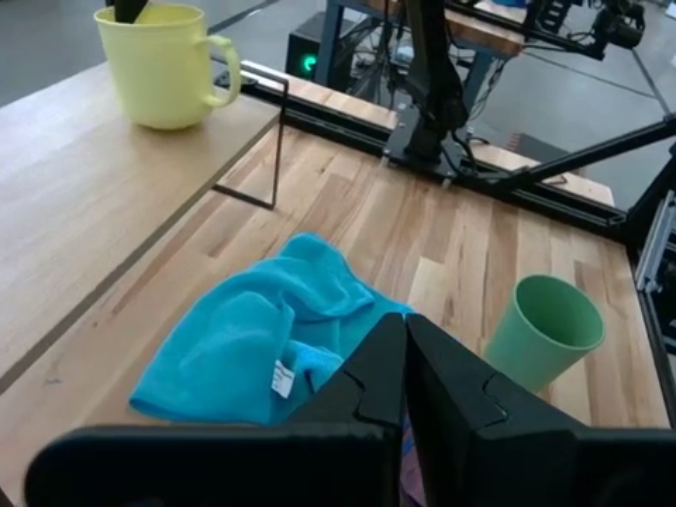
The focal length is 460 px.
Q1. A person stands in front of the camera, facing it. Which of their hands, left or right, is farther from the mug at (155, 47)? Format: JSON
A1. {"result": "left"}

Q2. From the camera's view, to sweep the mug away from the gripper, do you sweep to the right? Format: JSON
A2. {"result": "no"}

